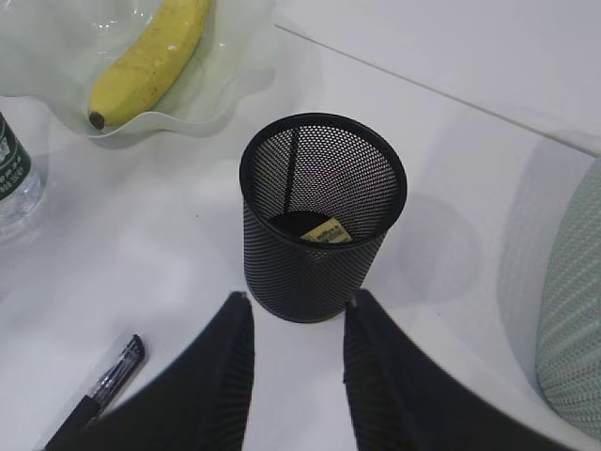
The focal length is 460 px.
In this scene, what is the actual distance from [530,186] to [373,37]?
0.686 feet

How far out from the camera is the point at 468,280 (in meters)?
0.317

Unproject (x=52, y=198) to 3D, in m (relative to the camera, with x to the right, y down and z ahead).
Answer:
(-0.174, -0.006, 0.323)

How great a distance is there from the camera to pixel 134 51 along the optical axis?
358mm

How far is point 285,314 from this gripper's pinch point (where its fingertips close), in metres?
0.164

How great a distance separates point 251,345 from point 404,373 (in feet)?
0.134

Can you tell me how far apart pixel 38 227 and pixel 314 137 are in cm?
19.7

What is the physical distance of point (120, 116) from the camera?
1.058 feet

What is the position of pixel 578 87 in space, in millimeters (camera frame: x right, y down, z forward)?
(262, -114, 441)

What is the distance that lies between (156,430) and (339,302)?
0.216 m

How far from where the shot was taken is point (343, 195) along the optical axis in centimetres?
29.6

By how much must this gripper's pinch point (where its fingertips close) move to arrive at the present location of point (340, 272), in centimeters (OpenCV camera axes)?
(2.0, 0.7, 11.0)

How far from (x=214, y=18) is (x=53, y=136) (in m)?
0.171

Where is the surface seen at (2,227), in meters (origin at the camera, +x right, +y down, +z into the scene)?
(-0.195, 0.013, 0.301)

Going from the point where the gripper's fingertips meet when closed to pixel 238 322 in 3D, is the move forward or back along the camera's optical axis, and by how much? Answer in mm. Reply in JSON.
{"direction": "back", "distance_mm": 24}

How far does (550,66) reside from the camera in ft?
1.497

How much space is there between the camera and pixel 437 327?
11.66 inches

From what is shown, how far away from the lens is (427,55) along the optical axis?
45.0 cm

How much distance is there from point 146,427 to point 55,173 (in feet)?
1.043

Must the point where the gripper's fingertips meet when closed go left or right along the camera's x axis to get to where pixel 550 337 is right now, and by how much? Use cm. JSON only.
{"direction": "right", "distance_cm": 14.3}

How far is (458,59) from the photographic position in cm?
45.1

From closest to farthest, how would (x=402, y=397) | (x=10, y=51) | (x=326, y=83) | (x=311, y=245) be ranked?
(x=402, y=397), (x=311, y=245), (x=10, y=51), (x=326, y=83)

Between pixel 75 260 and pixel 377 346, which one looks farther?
pixel 75 260

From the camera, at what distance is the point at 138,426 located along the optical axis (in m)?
0.065

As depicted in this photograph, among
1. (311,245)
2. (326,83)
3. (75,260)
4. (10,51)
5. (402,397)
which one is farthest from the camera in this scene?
(326,83)

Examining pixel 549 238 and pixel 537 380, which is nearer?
pixel 537 380

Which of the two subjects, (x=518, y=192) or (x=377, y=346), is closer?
(x=377, y=346)
